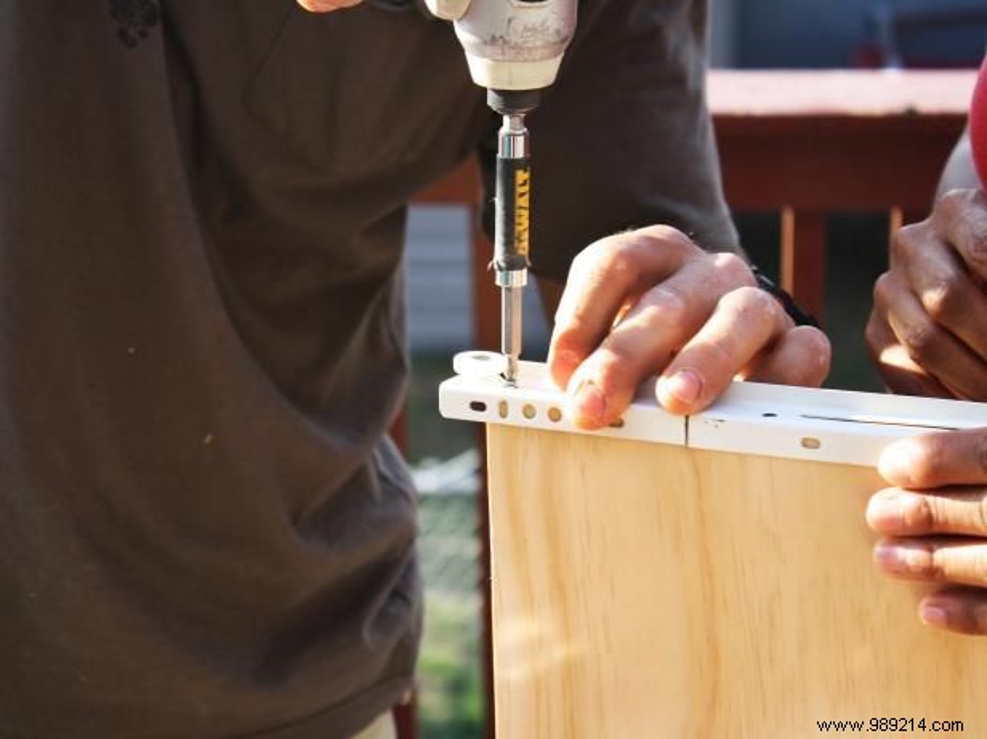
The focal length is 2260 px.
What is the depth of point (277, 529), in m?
1.282
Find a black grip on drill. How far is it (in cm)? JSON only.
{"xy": [513, 214], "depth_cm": 103.8}
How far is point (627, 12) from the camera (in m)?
1.323
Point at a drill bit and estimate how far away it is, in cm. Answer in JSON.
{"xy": [513, 236], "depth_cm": 103.7}
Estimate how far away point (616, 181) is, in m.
1.335
